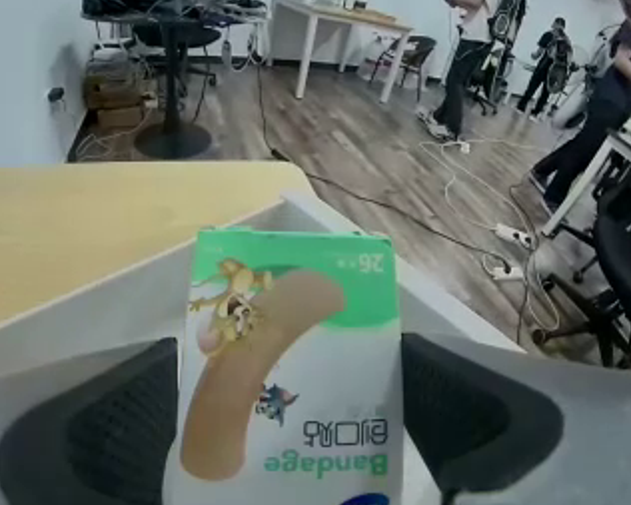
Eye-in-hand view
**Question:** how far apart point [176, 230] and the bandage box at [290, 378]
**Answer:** ~0.18 m

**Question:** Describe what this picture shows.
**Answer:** A gripper with two black fingers holds a green and white cartoon-decorated box above a pale container beside a light wooden surface, with people, chairs and cables on a wood-look floor in the background.

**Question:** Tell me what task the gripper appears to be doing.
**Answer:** It appears to be picking up or placing a small packaged box.

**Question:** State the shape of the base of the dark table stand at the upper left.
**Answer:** The base is round and flat, like a disc.

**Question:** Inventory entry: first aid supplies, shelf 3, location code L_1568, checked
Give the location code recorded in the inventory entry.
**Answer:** The location code is L_1568.

